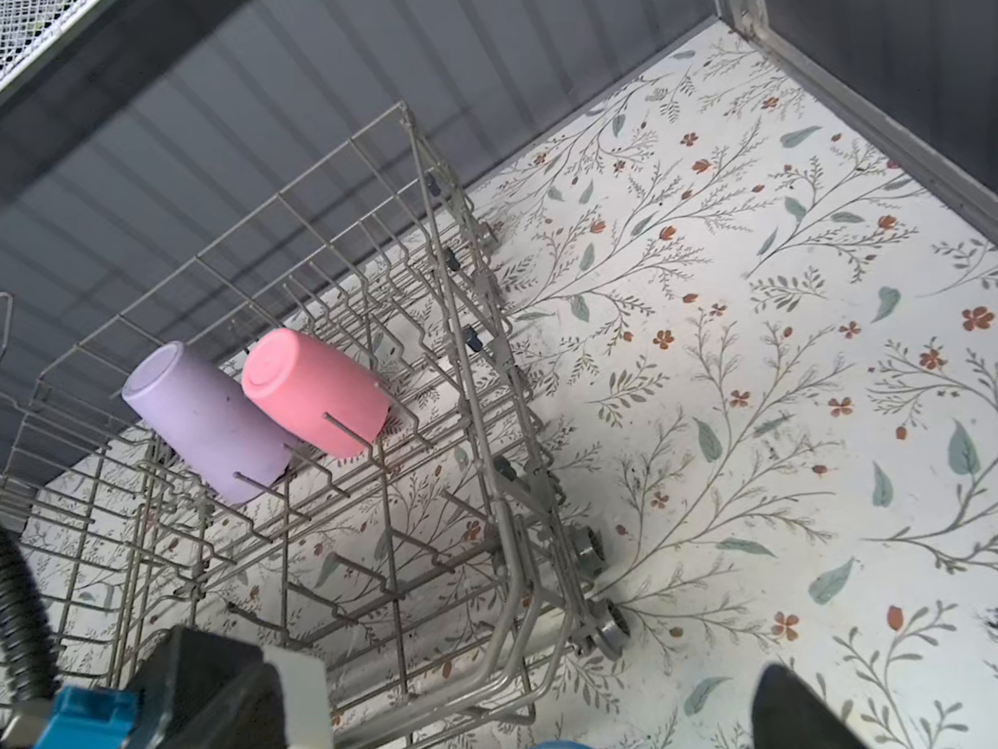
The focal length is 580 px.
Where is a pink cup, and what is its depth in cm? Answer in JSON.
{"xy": [302, 381], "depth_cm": 44.7}
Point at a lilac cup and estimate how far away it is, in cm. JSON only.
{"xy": [181, 394], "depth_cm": 46.9}
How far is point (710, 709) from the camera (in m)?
0.33
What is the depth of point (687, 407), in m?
0.42
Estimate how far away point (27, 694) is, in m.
0.14
